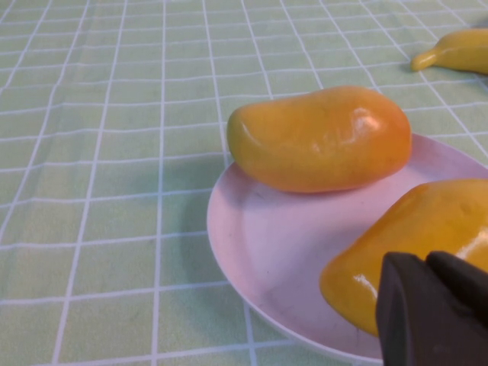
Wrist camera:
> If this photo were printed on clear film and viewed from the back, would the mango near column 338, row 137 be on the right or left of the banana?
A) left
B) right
B) right
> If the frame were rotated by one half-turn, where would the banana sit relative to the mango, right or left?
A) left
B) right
A) left
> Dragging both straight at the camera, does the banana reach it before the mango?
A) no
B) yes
A) no
